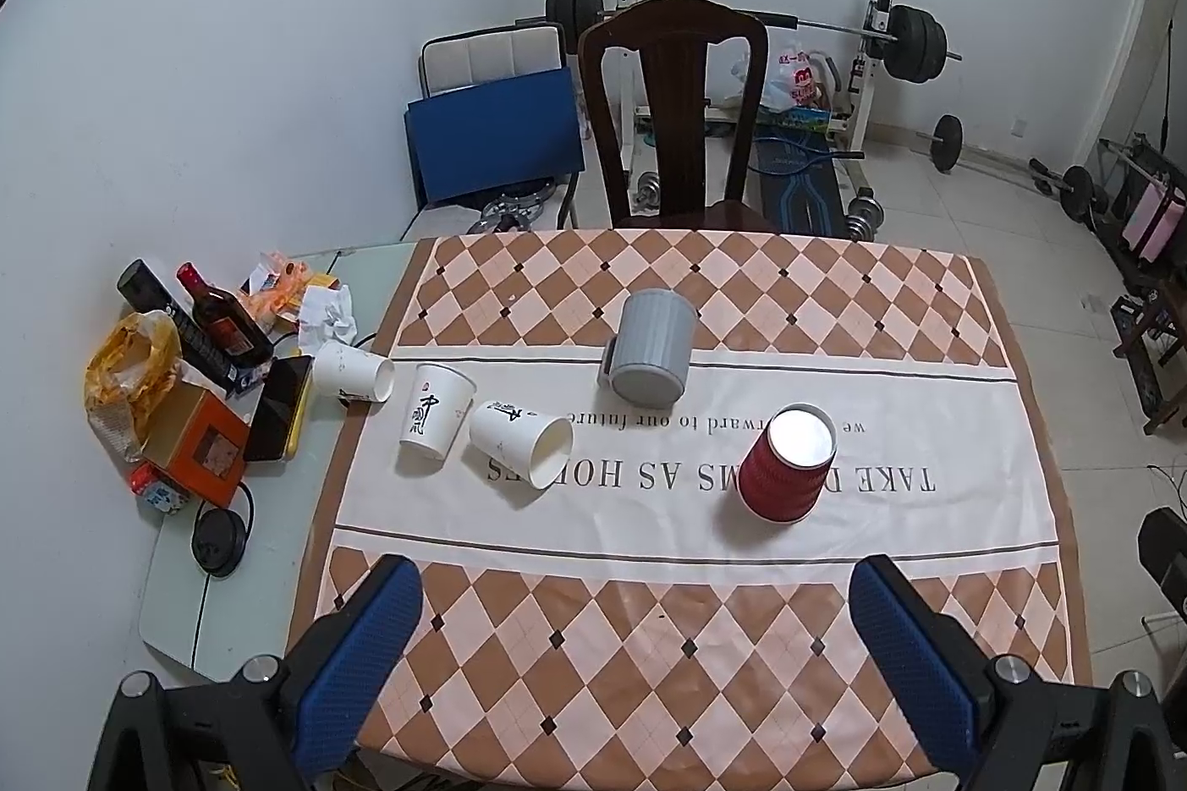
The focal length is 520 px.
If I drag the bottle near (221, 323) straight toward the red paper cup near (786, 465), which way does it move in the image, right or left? right
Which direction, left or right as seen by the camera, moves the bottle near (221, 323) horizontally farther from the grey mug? left
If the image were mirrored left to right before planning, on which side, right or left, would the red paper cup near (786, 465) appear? left
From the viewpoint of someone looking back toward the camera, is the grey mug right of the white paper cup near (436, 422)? no
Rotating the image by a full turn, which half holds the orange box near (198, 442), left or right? left
